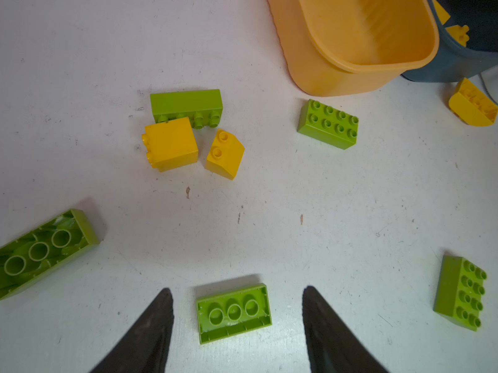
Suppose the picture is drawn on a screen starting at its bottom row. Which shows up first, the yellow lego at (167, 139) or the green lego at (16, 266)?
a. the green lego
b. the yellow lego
a
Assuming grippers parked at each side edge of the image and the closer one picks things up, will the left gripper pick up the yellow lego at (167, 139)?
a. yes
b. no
a
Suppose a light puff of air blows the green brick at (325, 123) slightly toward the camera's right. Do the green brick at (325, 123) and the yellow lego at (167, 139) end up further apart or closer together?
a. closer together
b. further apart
b
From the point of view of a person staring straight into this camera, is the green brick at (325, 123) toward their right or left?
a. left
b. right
a
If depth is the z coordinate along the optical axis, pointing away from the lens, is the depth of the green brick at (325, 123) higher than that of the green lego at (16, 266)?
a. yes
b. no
a
